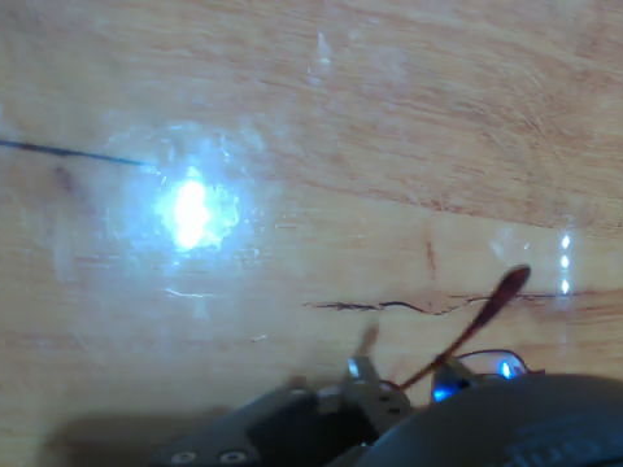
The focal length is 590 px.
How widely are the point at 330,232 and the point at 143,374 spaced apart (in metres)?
0.113

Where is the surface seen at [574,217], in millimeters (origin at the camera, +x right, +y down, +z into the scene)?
(151, -9, 340)

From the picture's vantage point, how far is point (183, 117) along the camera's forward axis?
0.287m

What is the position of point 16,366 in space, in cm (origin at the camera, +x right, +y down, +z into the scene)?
(-12.8, 5.8, 25.5)

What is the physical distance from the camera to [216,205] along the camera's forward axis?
0.286m

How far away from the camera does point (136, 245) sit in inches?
10.79

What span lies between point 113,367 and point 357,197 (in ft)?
0.475

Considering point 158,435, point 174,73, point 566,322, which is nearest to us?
point 158,435

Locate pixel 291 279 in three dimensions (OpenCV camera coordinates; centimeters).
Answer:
(-1.0, 2.3, 29.2)

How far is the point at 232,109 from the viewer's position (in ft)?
0.963

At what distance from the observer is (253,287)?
286mm

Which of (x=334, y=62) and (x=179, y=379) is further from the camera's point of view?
(x=334, y=62)

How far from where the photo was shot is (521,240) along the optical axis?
1.079 feet

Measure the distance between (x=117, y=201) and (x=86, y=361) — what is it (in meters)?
0.074

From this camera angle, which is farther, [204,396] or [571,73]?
[571,73]

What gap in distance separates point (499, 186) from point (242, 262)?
0.151 metres

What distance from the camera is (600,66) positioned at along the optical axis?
1.173 feet

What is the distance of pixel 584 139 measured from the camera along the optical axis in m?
0.348

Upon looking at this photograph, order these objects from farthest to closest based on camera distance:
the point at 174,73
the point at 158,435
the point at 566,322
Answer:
the point at 566,322
the point at 174,73
the point at 158,435

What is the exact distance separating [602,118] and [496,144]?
75 millimetres

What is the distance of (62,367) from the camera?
0.260 metres

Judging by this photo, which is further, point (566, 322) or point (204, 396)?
point (566, 322)
